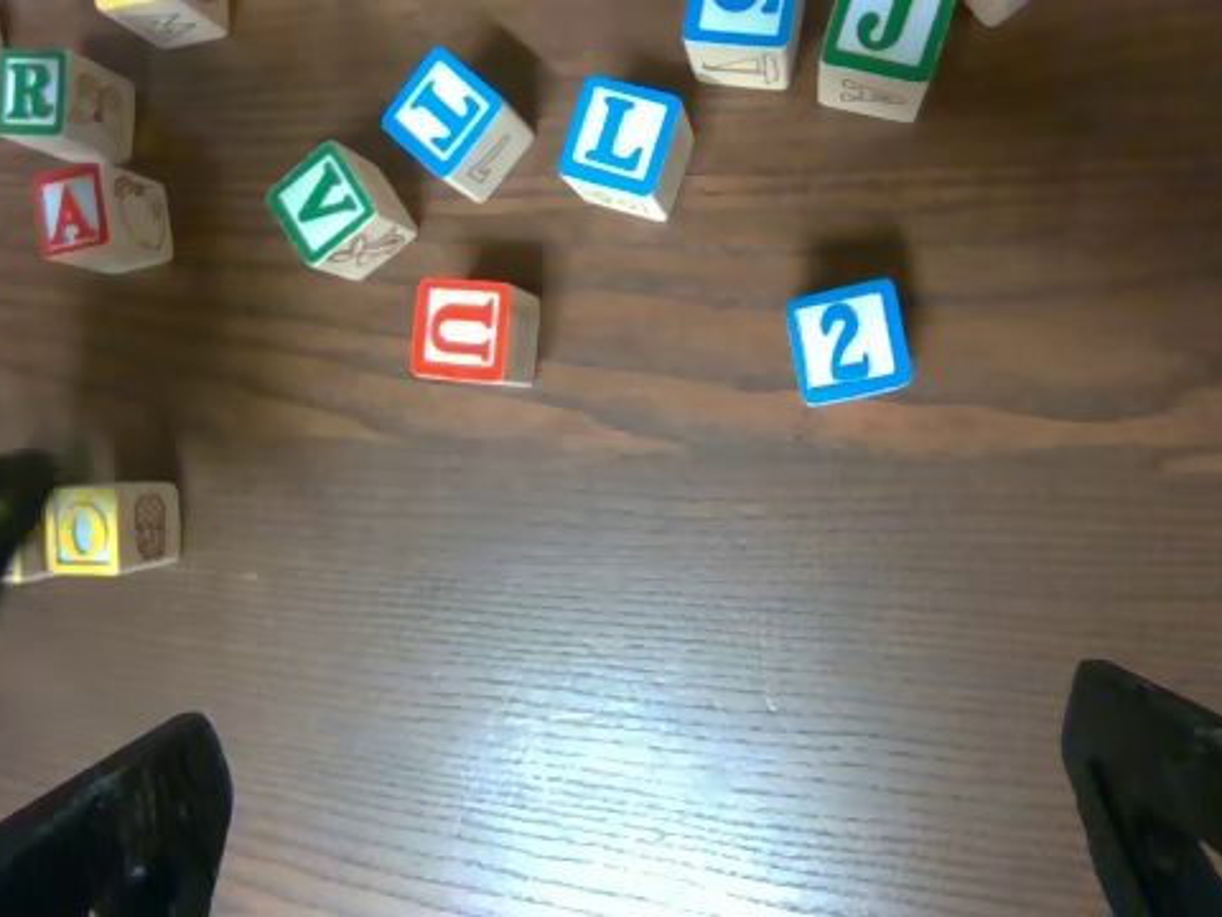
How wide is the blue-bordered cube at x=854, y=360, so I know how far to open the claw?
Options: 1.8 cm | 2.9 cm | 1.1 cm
2.9 cm
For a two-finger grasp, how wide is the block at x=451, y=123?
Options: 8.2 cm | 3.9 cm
3.9 cm
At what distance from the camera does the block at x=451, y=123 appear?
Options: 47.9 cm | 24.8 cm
24.8 cm
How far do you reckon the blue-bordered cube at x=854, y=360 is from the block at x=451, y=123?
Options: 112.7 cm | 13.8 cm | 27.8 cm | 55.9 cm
13.8 cm
